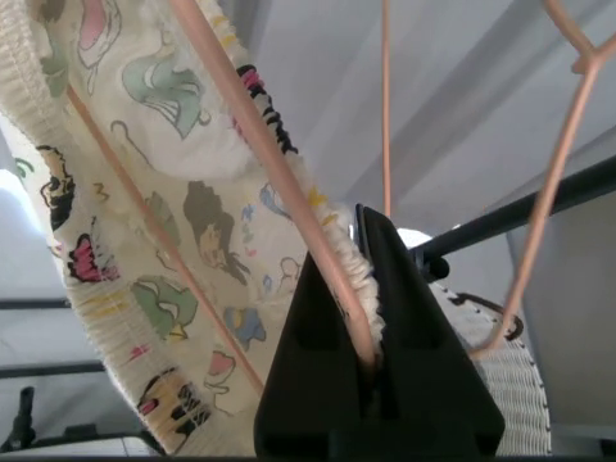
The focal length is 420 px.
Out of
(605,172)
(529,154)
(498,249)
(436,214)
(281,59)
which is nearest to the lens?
(605,172)

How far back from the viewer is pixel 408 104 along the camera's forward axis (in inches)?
28.10

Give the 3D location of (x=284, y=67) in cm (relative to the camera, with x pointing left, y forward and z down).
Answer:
(3.8, 65.7, -25.9)

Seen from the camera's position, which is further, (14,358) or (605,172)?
(14,358)

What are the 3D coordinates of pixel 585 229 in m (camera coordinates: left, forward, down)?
(-0.849, 1.240, -0.006)

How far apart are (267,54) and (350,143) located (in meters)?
0.266

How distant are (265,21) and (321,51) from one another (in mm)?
97

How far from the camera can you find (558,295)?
1312 mm

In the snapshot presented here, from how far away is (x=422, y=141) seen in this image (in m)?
0.815

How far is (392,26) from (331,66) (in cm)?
12.3

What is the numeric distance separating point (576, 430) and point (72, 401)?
1385 mm

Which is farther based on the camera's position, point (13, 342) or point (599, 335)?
point (599, 335)

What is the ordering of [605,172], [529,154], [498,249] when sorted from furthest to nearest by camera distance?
[498,249]
[529,154]
[605,172]

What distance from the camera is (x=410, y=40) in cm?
58.7

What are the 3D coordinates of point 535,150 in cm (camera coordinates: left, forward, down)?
(-45.9, 82.3, -16.2)

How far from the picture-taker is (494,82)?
0.654 m

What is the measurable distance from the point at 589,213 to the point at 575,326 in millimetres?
350

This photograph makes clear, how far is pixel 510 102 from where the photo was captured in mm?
689

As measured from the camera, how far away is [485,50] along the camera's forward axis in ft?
1.946

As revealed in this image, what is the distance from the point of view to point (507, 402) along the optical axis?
2.726 feet

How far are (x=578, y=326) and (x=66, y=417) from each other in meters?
1.399

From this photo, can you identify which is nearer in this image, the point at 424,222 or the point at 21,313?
the point at 21,313

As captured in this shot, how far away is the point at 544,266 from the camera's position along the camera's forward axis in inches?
53.73
